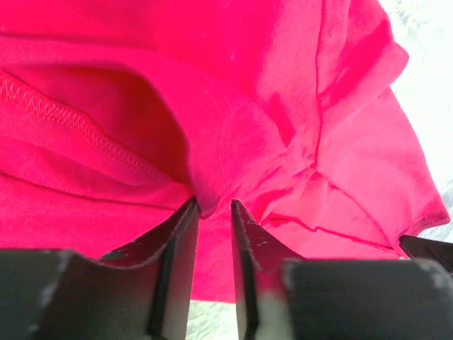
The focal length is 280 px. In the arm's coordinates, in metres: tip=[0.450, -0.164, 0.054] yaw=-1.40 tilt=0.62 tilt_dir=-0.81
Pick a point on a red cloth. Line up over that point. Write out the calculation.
Red cloth: at (139, 106)
Where the gripper would land: (203, 191)
Offset right in the picture ≈ -0.025 m
Offset up in the picture ≈ 0.050 m
Picture right, in the arm's axes = (cos(yaw), sin(yaw)) = (cos(-1.40), sin(-1.40)) = (0.170, -0.985)
Picture up, in the arm's axes = (-sin(yaw), cos(yaw)) = (0.985, 0.170)
Move = offset right * picture right + offset up * picture up = -0.025 * (0.170, -0.985) + 0.050 * (0.985, 0.170) = (0.045, 0.033) m
New position = tip + move = (0.450, -0.164) + (0.045, 0.033) = (0.495, -0.131) m
Distance to move = sqrt(0.045^2 + 0.033^2) = 0.056 m
Lined up before moving (within 0.02 m)? 0.056 >= 0.02, so no
